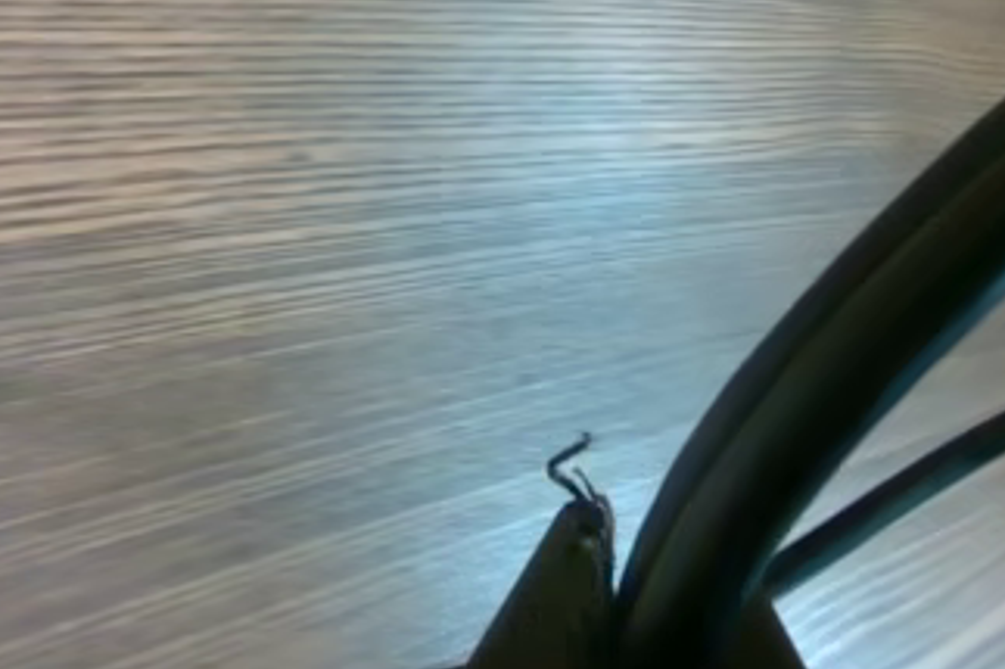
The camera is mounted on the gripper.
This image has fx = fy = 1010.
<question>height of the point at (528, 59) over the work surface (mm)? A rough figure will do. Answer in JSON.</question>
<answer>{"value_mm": 0}</answer>
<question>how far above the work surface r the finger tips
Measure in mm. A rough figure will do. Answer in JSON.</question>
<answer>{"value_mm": 153}</answer>
